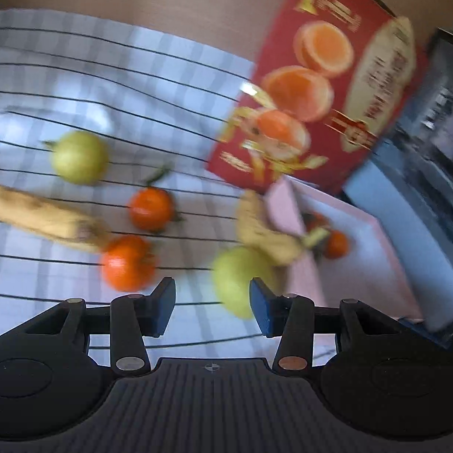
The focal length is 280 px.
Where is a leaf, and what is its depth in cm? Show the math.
Location: (158, 175)
Endpoints: (145, 185), (172, 164)
Size in pixels = √((172 - 145)² + (185 - 164)²) = 34 px
Physical size ≈ 3.6 cm
Distance from the camera = focal length × physical size / size in pixels = 280 × 3.6 / 34 = 29.6 cm
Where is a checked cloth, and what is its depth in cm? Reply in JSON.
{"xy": [7, 95], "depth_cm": 25.4}
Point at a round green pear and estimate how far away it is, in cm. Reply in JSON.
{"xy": [80, 157], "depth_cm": 25.5}
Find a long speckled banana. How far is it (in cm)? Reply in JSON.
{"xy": [37, 217], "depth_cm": 20.1}
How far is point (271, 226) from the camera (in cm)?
33.5
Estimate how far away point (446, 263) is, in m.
0.287
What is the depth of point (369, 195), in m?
0.436
